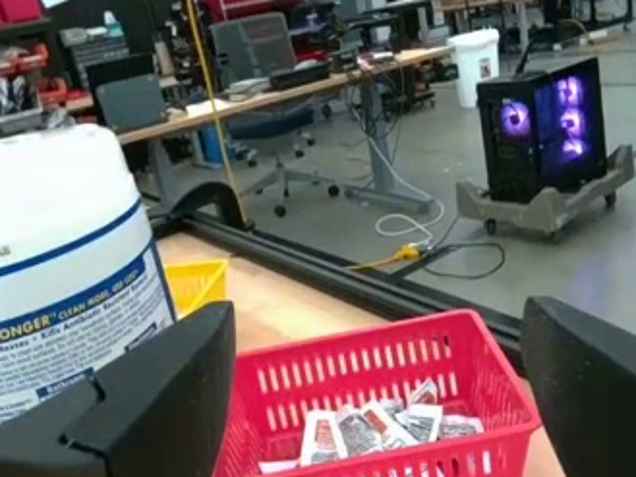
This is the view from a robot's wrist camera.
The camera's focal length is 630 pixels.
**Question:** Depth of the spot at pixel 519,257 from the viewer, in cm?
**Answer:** Approx. 221.9 cm

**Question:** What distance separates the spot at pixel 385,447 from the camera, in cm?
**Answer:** Approx. 32.2 cm

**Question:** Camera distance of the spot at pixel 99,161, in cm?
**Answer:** Approx. 19.1 cm

